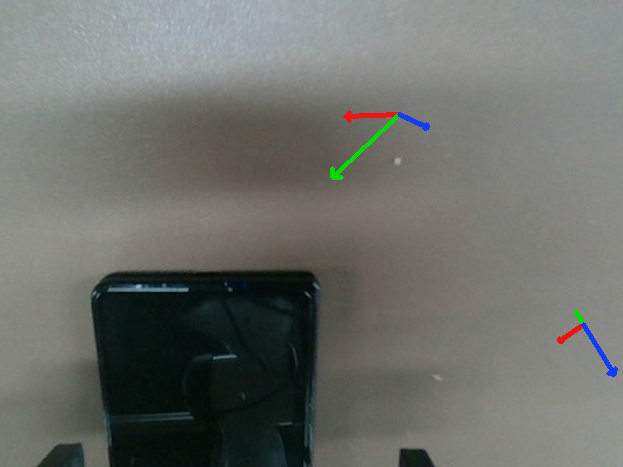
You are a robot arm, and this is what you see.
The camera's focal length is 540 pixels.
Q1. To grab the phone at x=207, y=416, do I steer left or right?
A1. left

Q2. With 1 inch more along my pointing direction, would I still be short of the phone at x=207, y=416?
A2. Nope

